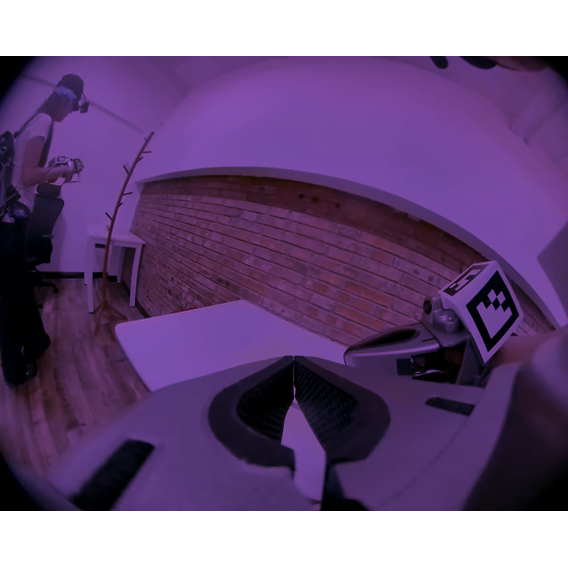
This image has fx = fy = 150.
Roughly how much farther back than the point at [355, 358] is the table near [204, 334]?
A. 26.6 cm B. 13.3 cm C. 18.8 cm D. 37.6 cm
A
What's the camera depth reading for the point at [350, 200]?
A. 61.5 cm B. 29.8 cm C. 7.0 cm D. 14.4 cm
A
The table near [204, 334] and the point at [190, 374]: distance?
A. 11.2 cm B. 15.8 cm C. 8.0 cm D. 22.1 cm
B
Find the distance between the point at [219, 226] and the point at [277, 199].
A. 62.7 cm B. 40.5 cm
B
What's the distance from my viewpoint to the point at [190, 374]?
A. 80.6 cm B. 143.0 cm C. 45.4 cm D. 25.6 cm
D
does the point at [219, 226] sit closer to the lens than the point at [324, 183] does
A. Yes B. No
B
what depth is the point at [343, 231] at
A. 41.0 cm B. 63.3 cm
B
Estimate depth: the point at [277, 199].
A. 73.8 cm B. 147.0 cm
A
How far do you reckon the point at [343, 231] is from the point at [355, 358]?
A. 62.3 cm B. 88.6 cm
A
